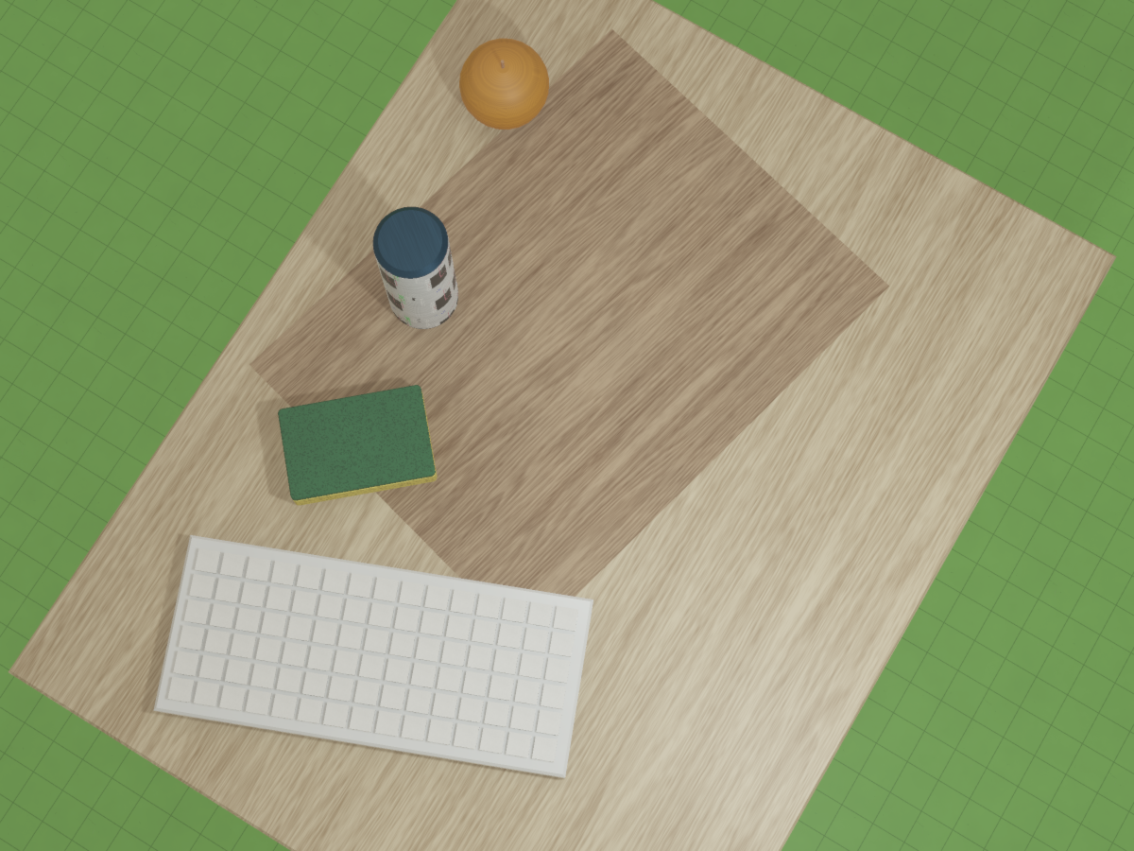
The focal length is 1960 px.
- measured distance the keyboard @ 375,656 to the can @ 416,267: 28 centimeters
- viewer distance to the can @ 416,267: 136 centimeters
- the spot at pixel 399,570 or the spot at pixel 127,755 in front: the spot at pixel 399,570
- distance from the spot at pixel 541,661 to the spot at pixel 399,570: 12 centimeters
- camera range to the sponge @ 356,444: 144 centimeters
